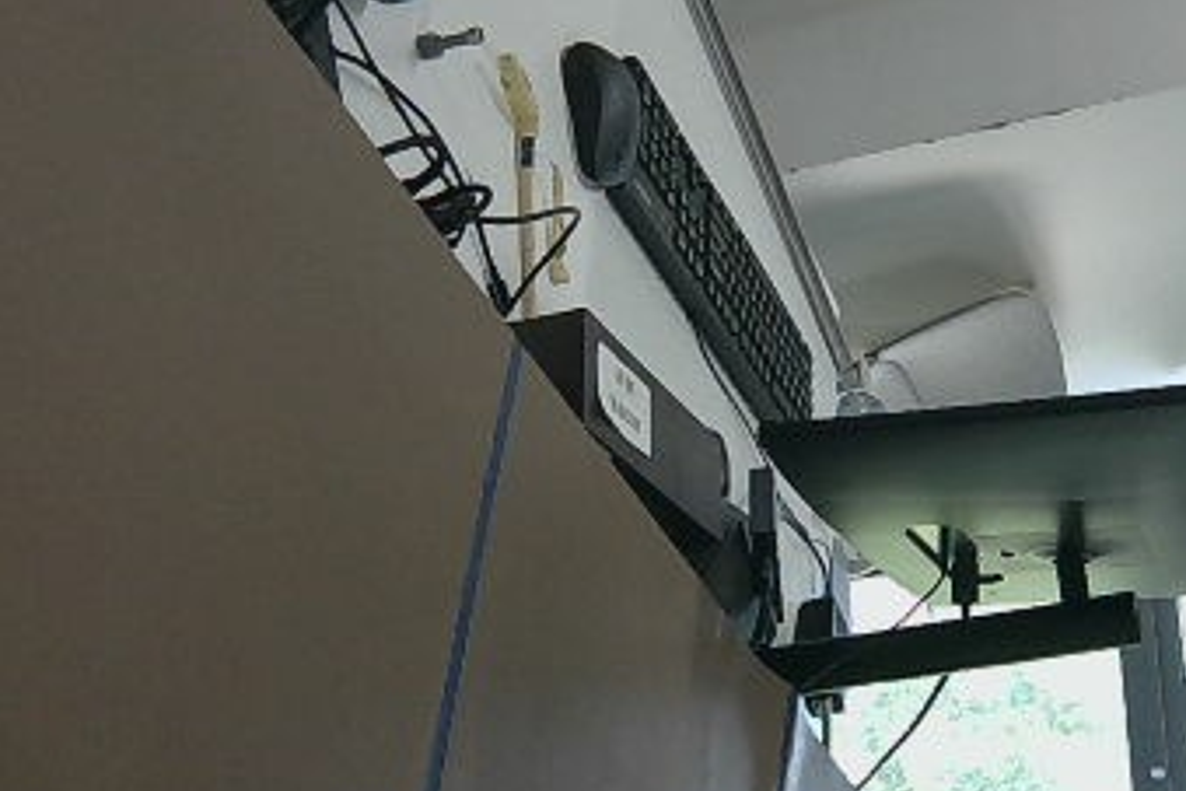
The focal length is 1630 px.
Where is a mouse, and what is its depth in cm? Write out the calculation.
Pixel: (603, 92)
Opposite edges: (593, 44), (618, 185)
Size in the image = √((618 - 593)² + (185 - 44)²) = 143 px
Real size ≈ 10.4 cm
Depth = focal length × real size / size in the image = 1630 × 10.4 / 143 = 118.5 cm
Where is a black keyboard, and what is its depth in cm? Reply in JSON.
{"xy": [680, 222], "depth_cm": 132.8}
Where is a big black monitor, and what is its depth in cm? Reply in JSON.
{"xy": [1082, 502], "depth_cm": 113.6}
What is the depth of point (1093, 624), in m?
1.205
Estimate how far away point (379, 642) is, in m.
0.653
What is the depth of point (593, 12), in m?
1.264
